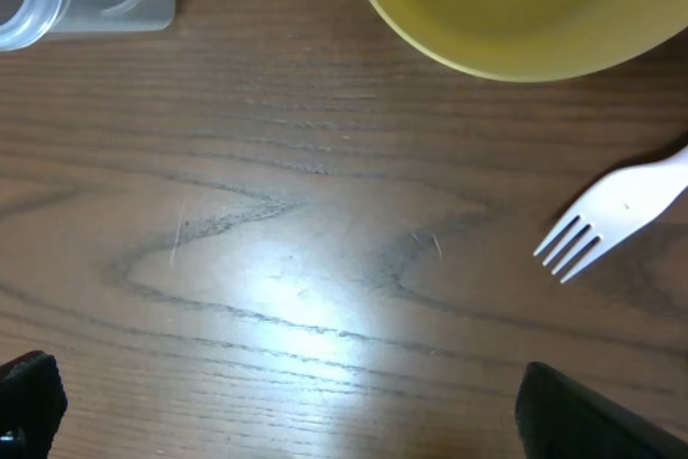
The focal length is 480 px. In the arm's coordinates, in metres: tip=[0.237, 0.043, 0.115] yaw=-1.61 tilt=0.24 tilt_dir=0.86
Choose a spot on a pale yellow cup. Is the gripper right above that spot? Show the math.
Pale yellow cup: at (524, 19)
Spot straight below the gripper: (337, 220)
Gap right in the image ≈ 0.067 m
Gap up in the image ≈ 0.084 m
Image right, in the arm's axes = (cos(yaw), sin(yaw)) = (cos(-1.61), sin(-1.61)) = (-0.039, -0.999)
Image up, in the arm's axes = (-sin(yaw), cos(yaw)) = (0.999, -0.039)
Move = gap right × image right + gap up × image up = 0.067 × (-0.039, -0.999) + 0.084 × (0.999, -0.039) = (0.081, -0.070) m
Target = tip + move = (0.237, 0.043) + (0.081, -0.070) = (0.318, -0.027) m
Distance to move = √(0.081² + (-0.070)²) = 0.107 m
Lined up (within 0.02 m)? 0.107 ≥ 0.02, so no
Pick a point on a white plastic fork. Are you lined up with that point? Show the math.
White plastic fork: at (628, 199)
Spot straight below the gripper: (337, 220)
Gap right in the image ≈ 0.114 m
Gap up in the image ≈ 0.017 m
Image right, in the arm's axes = (cos(yaw), sin(yaw)) = (cos(-1.61), sin(-1.61)) = (-0.039, -0.999)
Image up, in the arm's axes = (-sin(yaw), cos(yaw)) = (0.999, -0.039)
Move = gap right × image right + gap up × image up = 0.114 × (-0.039, -0.999) + 0.017 × (0.999, -0.039) = (0.013, -0.115) m
Target = tip + move = (0.237, 0.043) + (0.013, -0.115) = (0.250, -0.072) m
Distance to move = √(0.013² + (-0.115)²) = 0.116 m
Lined up (within 0.02 m)? 0.116 ≥ 0.02, so no
